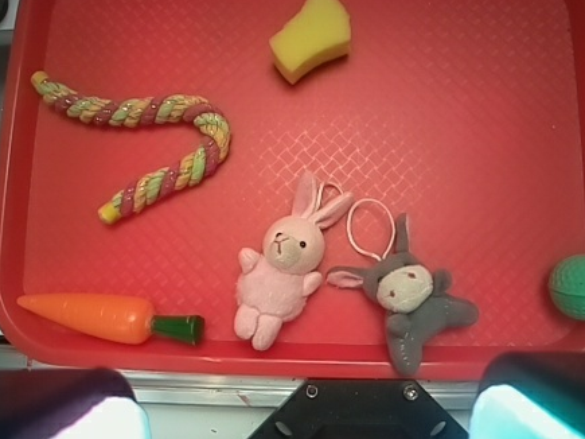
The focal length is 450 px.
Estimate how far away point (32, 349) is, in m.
0.28
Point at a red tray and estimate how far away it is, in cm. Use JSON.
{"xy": [492, 108], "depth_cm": 29.1}
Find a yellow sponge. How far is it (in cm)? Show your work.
Location: (312, 34)
Edge pixels: (283, 77), (343, 6)
Size in the image = sqrt((343 - 283)^2 + (77 - 6)^2) = 93 px
Physical size ≈ 5.9 cm
Depth = focal length * physical size / size in the image = 450 * 5.9 / 93 = 28.5 cm
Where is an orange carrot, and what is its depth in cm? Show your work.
Location: (109, 317)
Edge pixels: (108, 339), (112, 295)
Size in the image = sqrt((112 - 108)^2 + (339 - 295)^2) = 44 px
Physical size ≈ 2.7 cm
Depth = focal length * physical size / size in the image = 450 * 2.7 / 44 = 27.6 cm
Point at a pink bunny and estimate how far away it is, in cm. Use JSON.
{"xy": [281, 268], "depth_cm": 25.7}
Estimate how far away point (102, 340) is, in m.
0.28
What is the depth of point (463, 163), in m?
0.29
